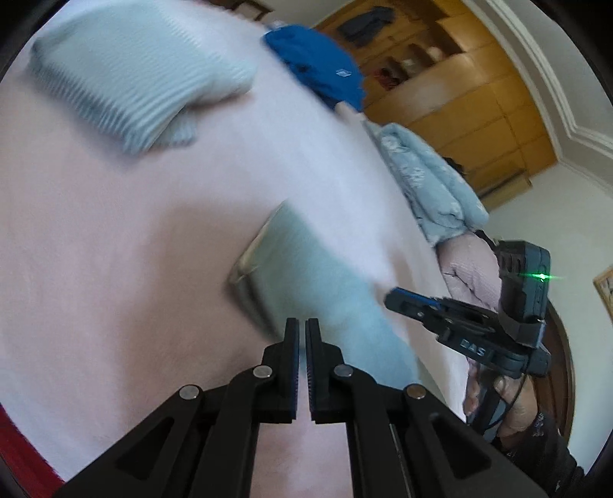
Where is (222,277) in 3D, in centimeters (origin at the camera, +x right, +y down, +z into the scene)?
(-4.7, 0.8, 13.6)

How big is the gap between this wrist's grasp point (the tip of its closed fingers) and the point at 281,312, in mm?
26

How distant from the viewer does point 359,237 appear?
0.998 ft

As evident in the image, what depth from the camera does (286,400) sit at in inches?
2.65

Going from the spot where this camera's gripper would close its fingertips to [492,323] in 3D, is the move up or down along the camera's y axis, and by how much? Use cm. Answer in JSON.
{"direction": "down", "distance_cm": 2.4}

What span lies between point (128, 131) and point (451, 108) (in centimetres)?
243.7

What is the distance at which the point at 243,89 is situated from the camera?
0.207 meters

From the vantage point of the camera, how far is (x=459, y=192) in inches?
32.10

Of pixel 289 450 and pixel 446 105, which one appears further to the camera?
pixel 446 105

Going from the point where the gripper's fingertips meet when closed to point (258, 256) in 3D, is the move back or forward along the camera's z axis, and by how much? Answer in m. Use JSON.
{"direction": "forward", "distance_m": 0.029}

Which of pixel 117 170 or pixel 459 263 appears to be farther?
pixel 459 263

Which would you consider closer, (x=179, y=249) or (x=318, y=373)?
(x=318, y=373)

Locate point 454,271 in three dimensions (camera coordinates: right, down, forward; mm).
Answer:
(596, 30, 773)

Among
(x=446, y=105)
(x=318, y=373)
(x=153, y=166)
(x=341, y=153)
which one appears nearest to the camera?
(x=318, y=373)

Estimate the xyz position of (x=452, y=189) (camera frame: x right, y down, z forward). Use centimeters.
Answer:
(64.7, -31.6, 81.8)

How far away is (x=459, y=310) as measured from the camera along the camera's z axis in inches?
8.37

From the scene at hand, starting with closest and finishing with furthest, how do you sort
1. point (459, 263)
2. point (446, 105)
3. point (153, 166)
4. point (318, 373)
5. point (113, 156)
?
1. point (318, 373)
2. point (113, 156)
3. point (153, 166)
4. point (459, 263)
5. point (446, 105)

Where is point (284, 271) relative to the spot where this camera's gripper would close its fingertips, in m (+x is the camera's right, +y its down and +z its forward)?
(-0.011, -0.029, 0.040)

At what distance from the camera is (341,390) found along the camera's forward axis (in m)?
0.072

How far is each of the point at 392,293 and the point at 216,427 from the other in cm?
20.2

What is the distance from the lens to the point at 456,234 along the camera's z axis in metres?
0.895

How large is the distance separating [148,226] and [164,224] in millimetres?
11

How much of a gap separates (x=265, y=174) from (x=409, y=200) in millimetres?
764

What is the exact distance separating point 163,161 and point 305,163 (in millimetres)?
189

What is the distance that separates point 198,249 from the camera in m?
0.130

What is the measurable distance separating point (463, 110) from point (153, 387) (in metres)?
2.538

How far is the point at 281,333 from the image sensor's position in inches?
5.86
